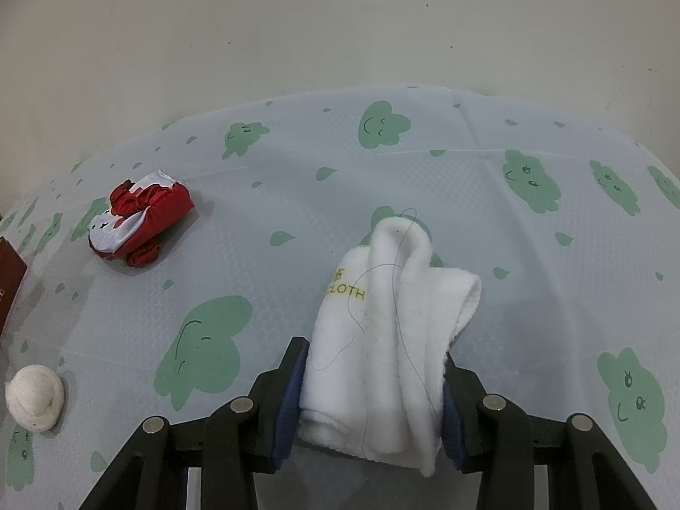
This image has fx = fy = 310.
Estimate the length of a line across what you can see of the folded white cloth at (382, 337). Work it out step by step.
Physical size ≈ 4.7 cm
Endpoints: (316, 320), (447, 355)
Size in pixels = sqrt((447 - 316)^2 + (355 - 320)^2) = 136 px
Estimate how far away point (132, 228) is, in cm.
13.3
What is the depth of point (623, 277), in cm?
12.4
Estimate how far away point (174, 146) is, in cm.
23.8
